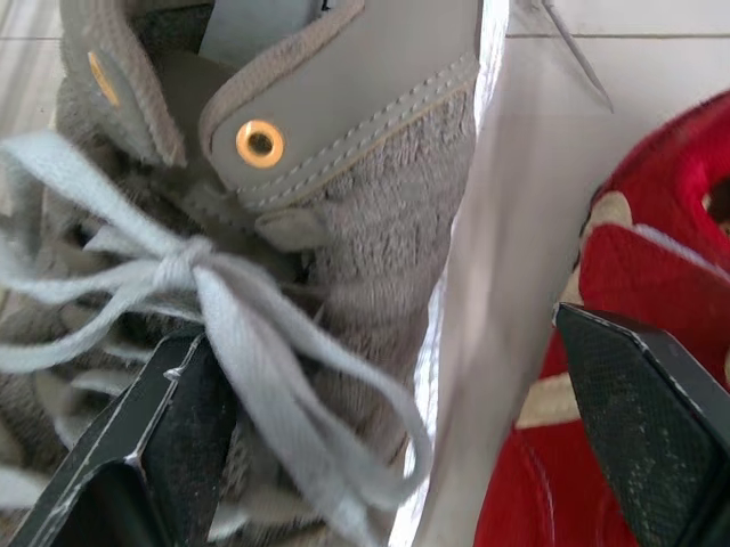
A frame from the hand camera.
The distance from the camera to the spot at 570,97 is 15.2 cm.
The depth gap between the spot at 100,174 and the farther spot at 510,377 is 6.2 cm.
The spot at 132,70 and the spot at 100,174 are 1.8 cm apart.
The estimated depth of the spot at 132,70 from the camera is 7.0 cm.
